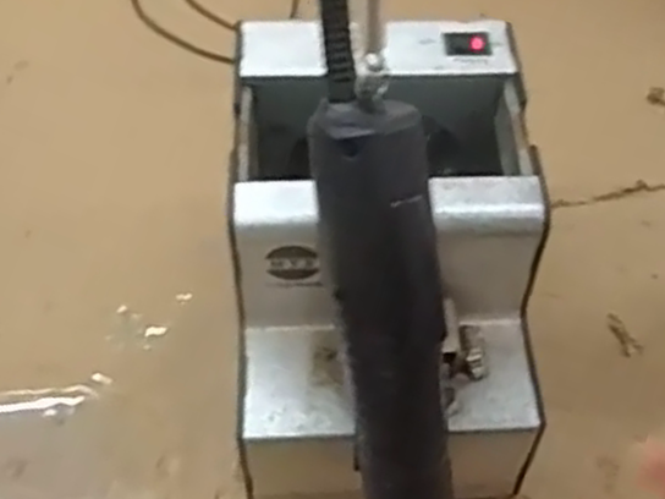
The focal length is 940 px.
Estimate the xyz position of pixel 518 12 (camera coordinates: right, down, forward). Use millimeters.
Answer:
(130, -165, 651)

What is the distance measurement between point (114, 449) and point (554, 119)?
1.084ft

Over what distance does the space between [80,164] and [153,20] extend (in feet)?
0.444

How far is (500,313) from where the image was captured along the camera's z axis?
0.408m

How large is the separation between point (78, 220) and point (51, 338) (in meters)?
0.082

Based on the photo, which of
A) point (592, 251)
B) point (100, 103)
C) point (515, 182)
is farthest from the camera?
point (100, 103)

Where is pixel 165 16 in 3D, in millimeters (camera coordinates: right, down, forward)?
(-114, -159, 651)

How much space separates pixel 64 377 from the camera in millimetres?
479

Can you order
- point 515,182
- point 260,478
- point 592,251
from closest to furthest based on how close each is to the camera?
point 515,182 → point 260,478 → point 592,251

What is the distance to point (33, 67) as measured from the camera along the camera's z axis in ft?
2.019

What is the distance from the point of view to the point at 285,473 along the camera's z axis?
43.2 cm

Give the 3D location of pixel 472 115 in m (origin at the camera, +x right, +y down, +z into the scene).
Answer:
(0.065, -0.062, 0.436)

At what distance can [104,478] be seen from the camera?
44.5 cm

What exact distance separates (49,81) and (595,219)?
1.156 ft

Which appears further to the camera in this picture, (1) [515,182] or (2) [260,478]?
(2) [260,478]

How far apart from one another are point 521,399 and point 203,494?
159mm

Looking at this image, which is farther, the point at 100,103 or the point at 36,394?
the point at 100,103

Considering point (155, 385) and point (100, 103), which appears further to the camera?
point (100, 103)

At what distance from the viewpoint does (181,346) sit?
0.496 m

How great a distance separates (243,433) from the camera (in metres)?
0.377

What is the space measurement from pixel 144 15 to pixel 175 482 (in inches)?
13.56

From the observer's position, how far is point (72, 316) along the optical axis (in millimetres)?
502

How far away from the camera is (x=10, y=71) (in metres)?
0.611
